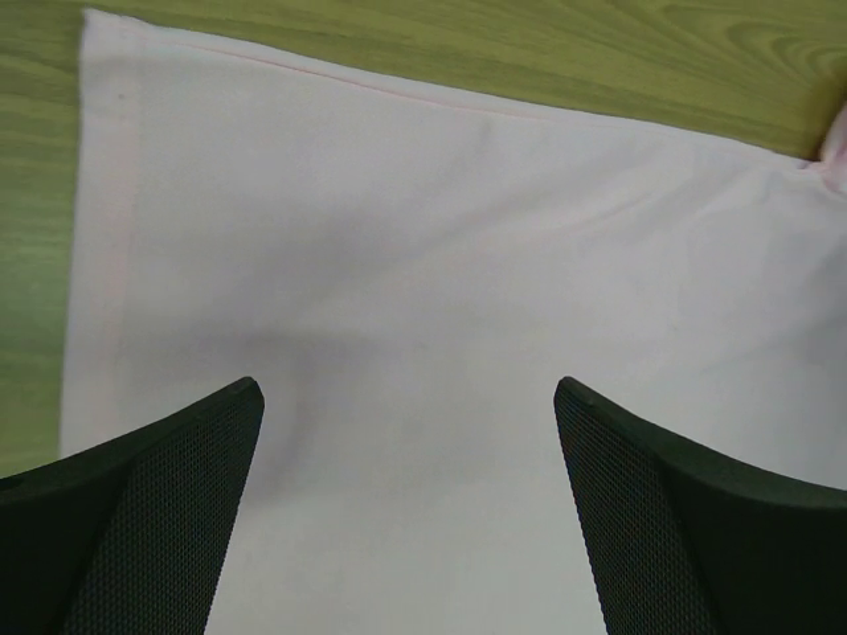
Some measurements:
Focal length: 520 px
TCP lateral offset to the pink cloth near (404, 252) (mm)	left: 4
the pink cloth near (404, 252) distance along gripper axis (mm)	92
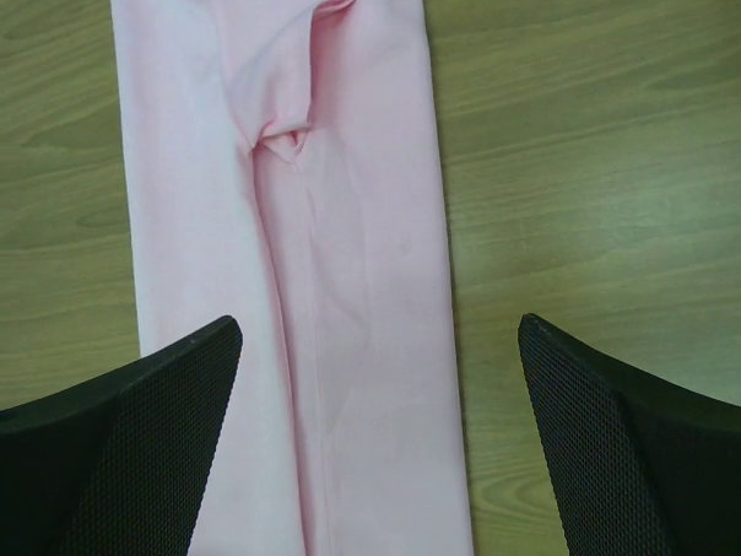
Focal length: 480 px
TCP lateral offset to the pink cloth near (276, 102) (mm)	left: 70
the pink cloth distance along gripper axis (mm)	202
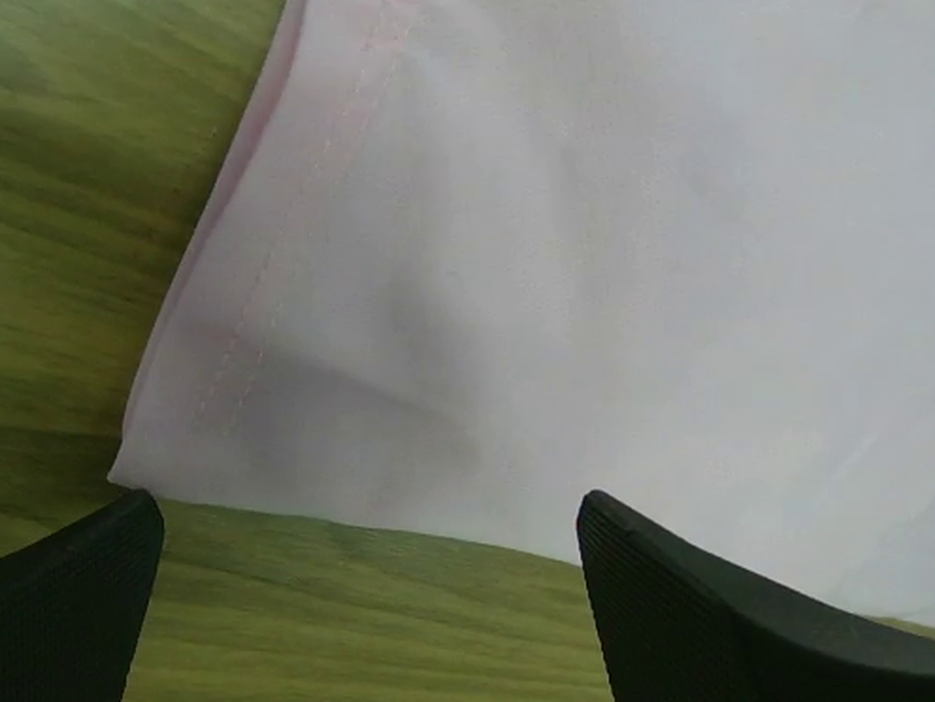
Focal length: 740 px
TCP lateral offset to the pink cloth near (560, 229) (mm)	right: 44
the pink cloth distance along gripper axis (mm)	58
